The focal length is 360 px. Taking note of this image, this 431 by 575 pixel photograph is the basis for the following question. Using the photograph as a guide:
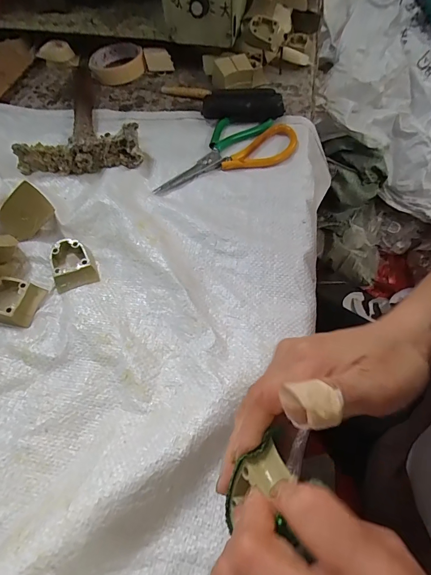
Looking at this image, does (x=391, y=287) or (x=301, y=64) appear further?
(x=391, y=287)

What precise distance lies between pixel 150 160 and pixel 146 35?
0.24 meters

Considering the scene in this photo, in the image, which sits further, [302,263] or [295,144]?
[295,144]

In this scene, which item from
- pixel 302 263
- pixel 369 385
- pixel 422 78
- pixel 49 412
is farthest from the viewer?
pixel 422 78

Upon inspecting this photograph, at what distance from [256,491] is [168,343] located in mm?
152

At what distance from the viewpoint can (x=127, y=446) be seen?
9.81 inches

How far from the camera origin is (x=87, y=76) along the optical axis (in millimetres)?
548

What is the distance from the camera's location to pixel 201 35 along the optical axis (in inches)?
20.17

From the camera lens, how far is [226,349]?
0.29m

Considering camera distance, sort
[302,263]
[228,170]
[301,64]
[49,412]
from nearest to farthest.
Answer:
[49,412] → [302,263] → [228,170] → [301,64]

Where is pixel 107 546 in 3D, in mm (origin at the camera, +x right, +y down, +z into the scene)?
(-66, 159, 219)

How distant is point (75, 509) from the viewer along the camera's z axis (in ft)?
0.72

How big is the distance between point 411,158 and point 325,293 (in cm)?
45.7

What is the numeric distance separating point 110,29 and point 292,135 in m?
0.34

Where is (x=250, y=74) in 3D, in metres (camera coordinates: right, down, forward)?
(0.048, -0.296, 0.495)

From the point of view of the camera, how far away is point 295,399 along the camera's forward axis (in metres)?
0.15

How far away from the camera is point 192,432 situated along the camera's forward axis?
0.24 m

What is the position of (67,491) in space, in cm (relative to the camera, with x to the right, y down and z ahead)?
(-9.7, 13.4, 23.3)

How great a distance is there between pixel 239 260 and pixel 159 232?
88mm

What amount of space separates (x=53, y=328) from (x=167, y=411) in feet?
0.43

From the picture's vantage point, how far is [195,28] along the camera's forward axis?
506 millimetres

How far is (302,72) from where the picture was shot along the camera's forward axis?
555mm

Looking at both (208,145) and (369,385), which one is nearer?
(369,385)
